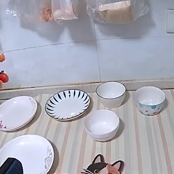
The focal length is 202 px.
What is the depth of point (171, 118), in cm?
70.0
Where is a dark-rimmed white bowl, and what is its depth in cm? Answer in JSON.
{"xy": [110, 94], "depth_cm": 78.8}
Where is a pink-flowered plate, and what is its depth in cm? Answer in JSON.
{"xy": [14, 112], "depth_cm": 80.3}
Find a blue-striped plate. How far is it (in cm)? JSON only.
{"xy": [68, 104], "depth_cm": 81.3}
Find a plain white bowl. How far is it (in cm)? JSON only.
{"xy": [101, 125], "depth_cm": 70.6}
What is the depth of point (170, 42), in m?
0.718
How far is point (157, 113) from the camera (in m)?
0.718
